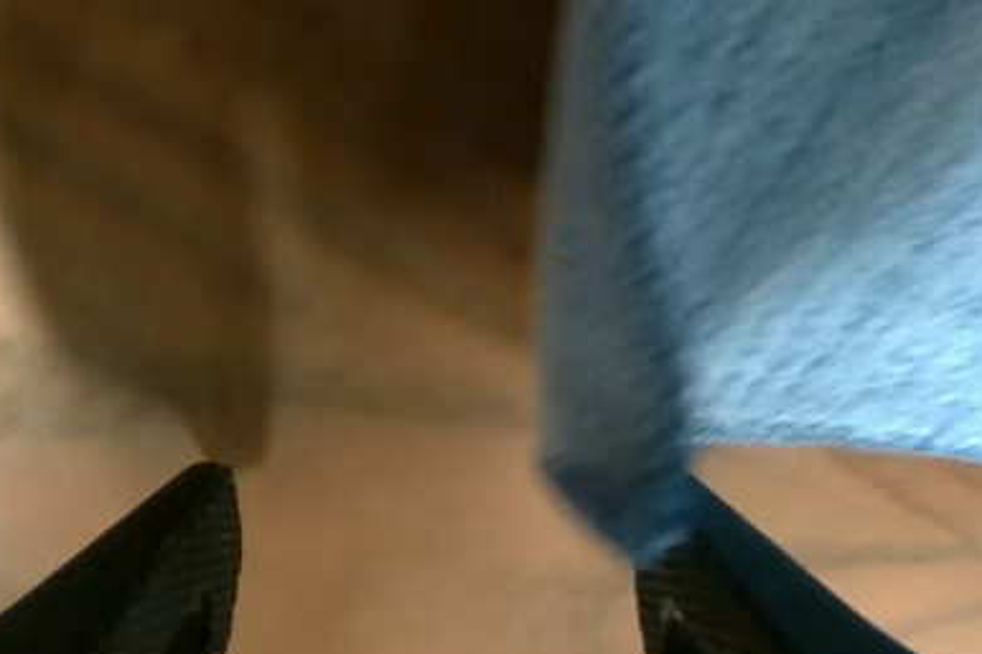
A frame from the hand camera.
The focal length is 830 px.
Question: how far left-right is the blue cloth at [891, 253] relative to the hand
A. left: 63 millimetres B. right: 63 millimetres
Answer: B. right: 63 millimetres

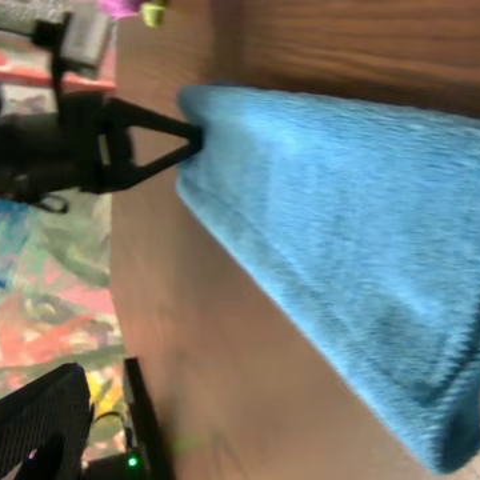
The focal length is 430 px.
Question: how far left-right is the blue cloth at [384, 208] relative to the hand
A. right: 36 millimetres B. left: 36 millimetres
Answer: A. right: 36 millimetres

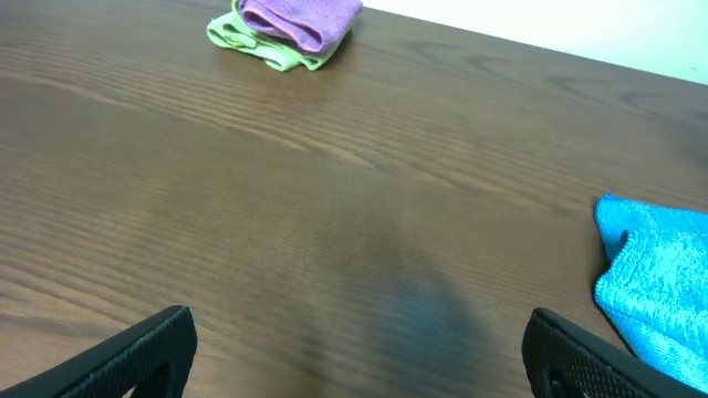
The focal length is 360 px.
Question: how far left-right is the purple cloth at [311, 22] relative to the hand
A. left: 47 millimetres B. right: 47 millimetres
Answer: A. left: 47 millimetres

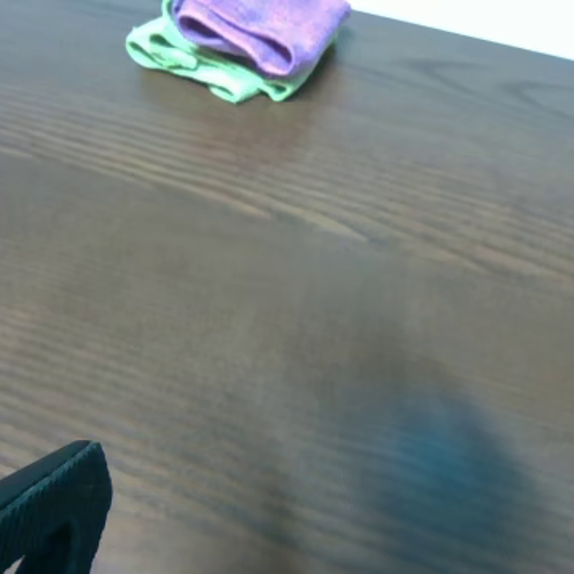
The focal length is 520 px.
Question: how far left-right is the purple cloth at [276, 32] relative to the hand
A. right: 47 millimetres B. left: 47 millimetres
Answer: B. left: 47 millimetres

